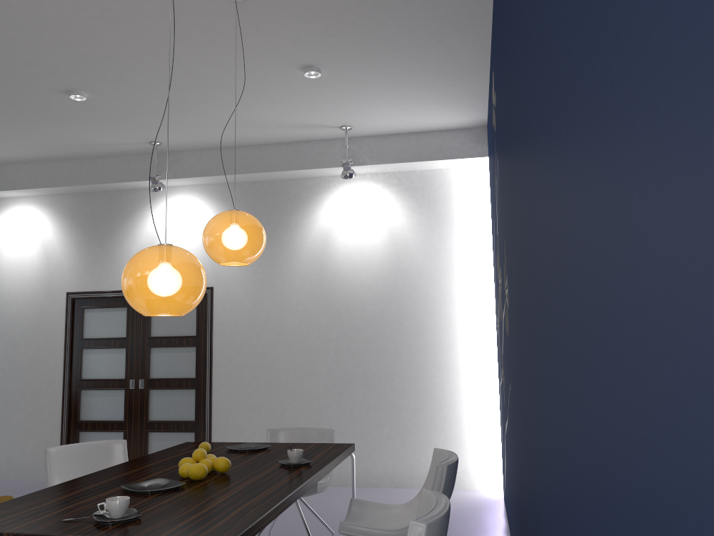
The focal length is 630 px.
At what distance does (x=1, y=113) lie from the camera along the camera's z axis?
5656 millimetres

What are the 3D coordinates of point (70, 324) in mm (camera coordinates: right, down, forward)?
(-3212, 628, 7102)

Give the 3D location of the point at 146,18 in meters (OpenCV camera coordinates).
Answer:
(-1.36, -1.60, 4.08)

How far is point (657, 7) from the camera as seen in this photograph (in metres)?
0.62

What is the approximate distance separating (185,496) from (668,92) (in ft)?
8.15

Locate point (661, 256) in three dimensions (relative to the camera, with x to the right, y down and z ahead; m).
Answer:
(0.31, -0.01, 0.64)

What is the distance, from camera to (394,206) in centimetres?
659

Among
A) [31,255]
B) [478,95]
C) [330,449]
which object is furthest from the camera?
[31,255]

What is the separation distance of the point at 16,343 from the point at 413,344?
4520 millimetres

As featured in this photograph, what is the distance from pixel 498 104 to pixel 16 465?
6.44 metres

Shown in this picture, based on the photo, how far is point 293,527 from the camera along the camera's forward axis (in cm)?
492

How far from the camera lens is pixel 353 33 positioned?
4.32 m

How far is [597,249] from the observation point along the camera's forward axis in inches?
38.1

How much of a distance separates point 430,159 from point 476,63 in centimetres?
155

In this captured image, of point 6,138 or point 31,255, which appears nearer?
point 6,138

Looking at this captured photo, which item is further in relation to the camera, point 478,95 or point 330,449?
point 478,95

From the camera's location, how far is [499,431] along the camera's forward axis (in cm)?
613

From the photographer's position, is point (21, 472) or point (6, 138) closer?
point (6, 138)

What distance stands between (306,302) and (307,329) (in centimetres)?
28

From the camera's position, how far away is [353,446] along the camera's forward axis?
392 centimetres

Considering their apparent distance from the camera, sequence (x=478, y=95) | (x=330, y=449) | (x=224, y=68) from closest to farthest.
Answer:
(x=330, y=449) → (x=224, y=68) → (x=478, y=95)

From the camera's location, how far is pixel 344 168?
20.0ft

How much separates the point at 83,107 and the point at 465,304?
3976 millimetres
